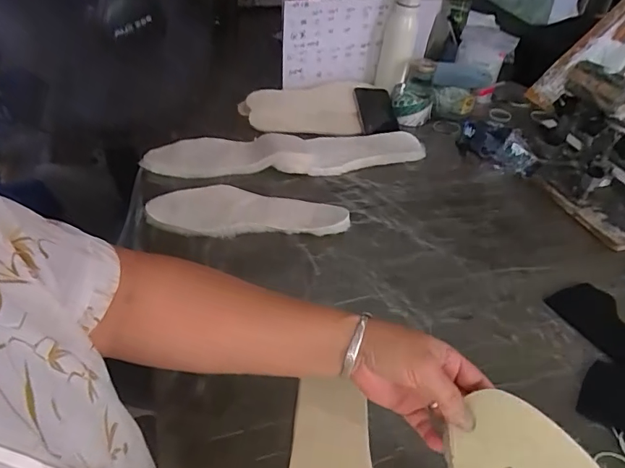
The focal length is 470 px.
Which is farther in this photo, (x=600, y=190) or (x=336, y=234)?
(x=600, y=190)

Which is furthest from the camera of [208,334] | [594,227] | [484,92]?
[484,92]

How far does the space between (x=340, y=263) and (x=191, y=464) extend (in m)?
0.329

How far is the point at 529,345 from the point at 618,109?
389 millimetres

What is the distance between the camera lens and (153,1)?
77.4 centimetres

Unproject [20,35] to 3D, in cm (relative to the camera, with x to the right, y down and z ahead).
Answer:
(-46.0, -31.3, 74.7)

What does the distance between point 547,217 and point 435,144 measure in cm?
23.5

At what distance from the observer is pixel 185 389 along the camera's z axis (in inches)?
18.47

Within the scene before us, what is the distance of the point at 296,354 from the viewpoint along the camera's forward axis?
392 mm

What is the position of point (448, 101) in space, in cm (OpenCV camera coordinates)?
(27.4, -26.8, 95.7)

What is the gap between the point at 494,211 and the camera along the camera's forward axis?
0.782 meters

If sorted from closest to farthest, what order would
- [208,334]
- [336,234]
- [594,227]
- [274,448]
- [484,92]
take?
[208,334] → [274,448] → [336,234] → [594,227] → [484,92]

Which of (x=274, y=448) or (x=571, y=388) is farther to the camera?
(x=571, y=388)

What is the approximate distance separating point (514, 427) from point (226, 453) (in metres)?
0.254

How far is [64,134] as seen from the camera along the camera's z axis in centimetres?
101.6

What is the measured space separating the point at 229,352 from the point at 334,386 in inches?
5.40

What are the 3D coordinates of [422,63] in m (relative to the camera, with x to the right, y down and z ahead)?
(0.205, -0.317, 0.883)

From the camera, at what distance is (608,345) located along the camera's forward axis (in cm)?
57.0

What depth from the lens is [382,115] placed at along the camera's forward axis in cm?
107.6

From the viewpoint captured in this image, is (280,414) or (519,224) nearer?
(280,414)

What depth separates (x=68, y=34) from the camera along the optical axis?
711 millimetres

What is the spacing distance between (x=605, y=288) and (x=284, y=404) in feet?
1.555

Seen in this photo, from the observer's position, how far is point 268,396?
47.0 cm
